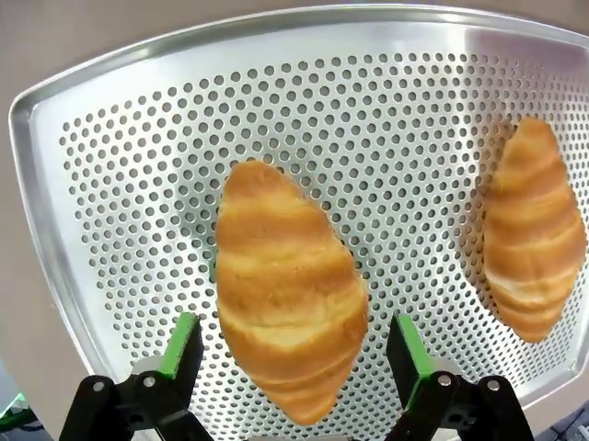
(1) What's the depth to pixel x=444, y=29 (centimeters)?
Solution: 15 cm
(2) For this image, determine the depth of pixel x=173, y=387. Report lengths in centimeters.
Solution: 9 cm
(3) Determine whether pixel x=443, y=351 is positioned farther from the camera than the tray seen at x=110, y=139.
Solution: yep
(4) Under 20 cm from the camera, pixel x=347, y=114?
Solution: yep
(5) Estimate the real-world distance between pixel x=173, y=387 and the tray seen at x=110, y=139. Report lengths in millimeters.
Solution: 124 mm
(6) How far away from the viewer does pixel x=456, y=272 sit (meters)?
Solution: 0.18 m
